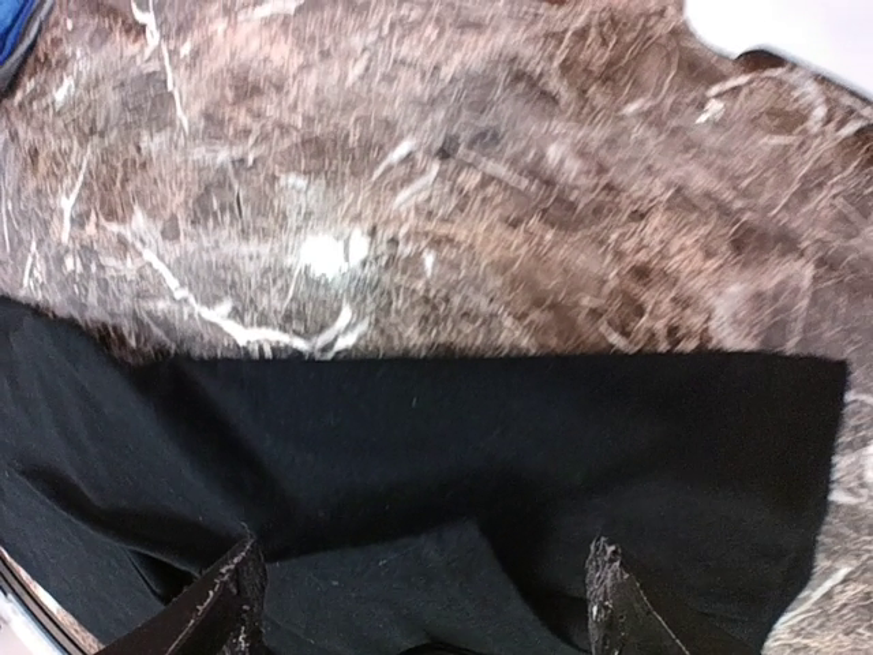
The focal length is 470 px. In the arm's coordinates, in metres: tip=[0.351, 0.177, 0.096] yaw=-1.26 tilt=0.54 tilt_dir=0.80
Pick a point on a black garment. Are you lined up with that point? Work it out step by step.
Black garment: at (426, 501)
Going straight down, the gripper lands at: (482, 473)
Gap right in the image ≈ -0.022 m
Gap up in the image ≈ -0.013 m
Image right, in the arm's axes = (cos(yaw), sin(yaw)) = (cos(-1.26), sin(-1.26)) = (0.306, -0.952)
Image up, in the arm's axes = (-sin(yaw), cos(yaw)) = (0.952, 0.306)
Move = gap right · image right + gap up · image up = -0.022 · (0.306, -0.952) + (-0.013) · (0.952, 0.306) = (-0.019, 0.017) m
Target = tip + move = (0.351, 0.177) + (-0.019, 0.017) = (0.332, 0.194) m
Distance to move = √((-0.019)² + 0.017²) = 0.025 m
Lined up (within 0.02 m)? 0.025 ≥ 0.02, so no
